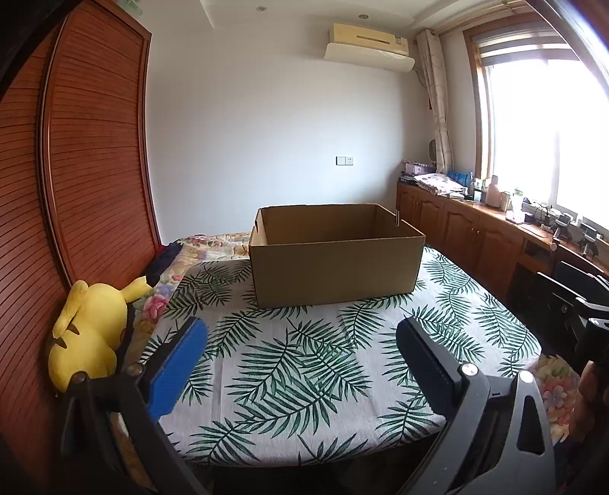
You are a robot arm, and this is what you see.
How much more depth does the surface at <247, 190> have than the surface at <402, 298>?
5.5 feet.
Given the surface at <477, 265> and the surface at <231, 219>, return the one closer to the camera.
The surface at <477, 265>.
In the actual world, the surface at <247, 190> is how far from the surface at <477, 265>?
6.6 feet.
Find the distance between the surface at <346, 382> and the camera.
0.9 feet.
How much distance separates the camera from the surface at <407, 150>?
6.9 feet.
